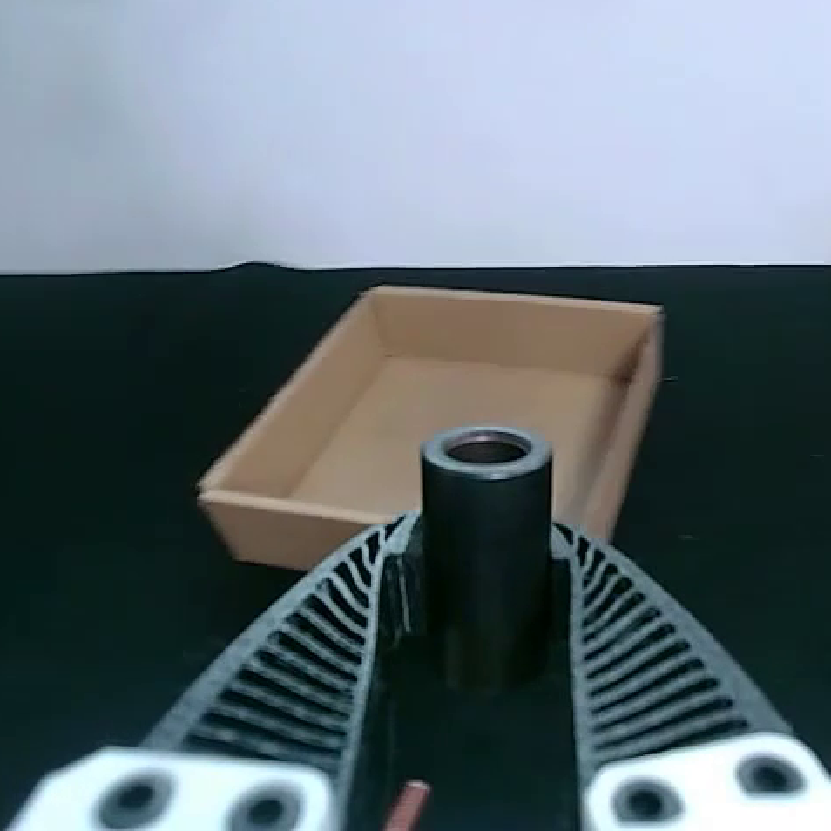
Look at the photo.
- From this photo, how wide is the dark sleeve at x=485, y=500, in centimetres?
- Roughly 1.9 cm.
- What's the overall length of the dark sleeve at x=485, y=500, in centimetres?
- Roughly 4.0 cm.
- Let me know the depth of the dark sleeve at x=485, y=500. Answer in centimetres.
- Roughly 11.1 cm.
